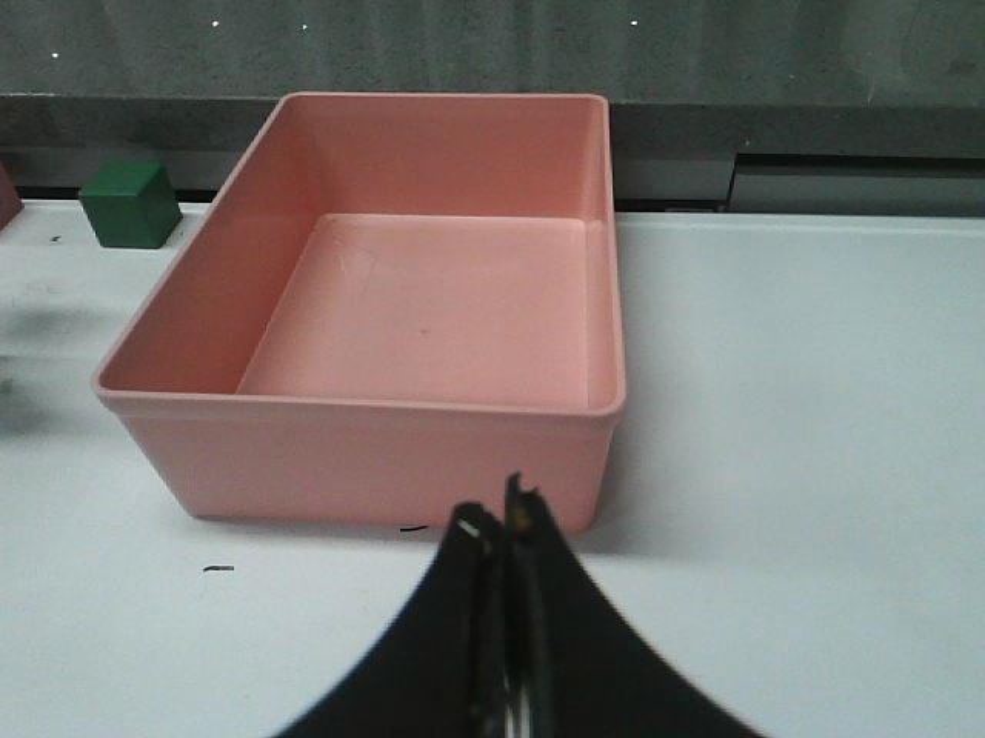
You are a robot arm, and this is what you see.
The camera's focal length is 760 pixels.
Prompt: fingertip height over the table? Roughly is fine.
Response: 24 cm

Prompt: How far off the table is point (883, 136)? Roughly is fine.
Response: 7 cm

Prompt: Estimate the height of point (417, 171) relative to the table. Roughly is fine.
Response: 4 cm

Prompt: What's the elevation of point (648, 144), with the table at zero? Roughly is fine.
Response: 6 cm

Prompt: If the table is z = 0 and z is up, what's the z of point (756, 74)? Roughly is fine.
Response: 9 cm

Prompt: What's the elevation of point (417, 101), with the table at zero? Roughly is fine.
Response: 10 cm

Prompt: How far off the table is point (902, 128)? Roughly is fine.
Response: 8 cm

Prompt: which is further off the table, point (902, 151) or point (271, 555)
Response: point (902, 151)

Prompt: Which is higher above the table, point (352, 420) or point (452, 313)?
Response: point (352, 420)

